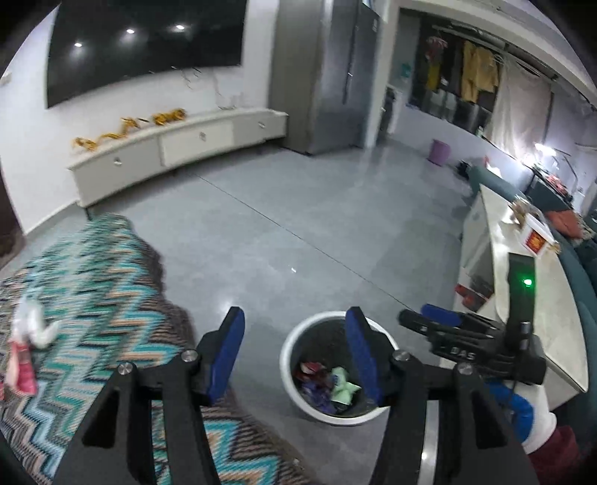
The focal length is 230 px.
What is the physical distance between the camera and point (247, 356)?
647 millimetres

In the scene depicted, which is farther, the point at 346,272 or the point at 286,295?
the point at 346,272

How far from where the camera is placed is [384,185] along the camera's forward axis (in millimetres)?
1742

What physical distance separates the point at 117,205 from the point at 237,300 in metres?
1.138

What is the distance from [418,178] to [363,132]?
0.876 metres

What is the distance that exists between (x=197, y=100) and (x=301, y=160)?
1.047 meters

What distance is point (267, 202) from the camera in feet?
4.305

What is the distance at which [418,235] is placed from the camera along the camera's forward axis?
1.252m

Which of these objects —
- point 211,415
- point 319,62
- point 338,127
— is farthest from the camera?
point 338,127

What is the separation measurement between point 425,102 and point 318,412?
430.2cm

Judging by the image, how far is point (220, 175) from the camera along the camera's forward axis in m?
1.538

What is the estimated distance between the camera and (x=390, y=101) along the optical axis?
8.742ft

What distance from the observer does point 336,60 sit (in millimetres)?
1437

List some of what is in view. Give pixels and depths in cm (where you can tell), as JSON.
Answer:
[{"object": "long white TV cabinet", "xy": [179, 146], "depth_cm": 130.1}, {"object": "white coffee table", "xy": [555, 311]}, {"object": "round white-rimmed trash bin", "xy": [289, 345], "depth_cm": 41.9}, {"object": "green packet", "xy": [345, 388], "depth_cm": 47.9}, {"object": "zigzag-patterned tablecloth", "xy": [93, 284]}]

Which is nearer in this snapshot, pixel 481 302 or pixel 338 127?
pixel 481 302

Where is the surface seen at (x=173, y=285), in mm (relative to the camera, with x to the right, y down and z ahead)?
(-480, 132, 807)

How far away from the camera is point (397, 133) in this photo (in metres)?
3.244

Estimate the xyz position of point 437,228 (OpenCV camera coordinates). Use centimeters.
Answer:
(98.1, -15.9, 135.4)
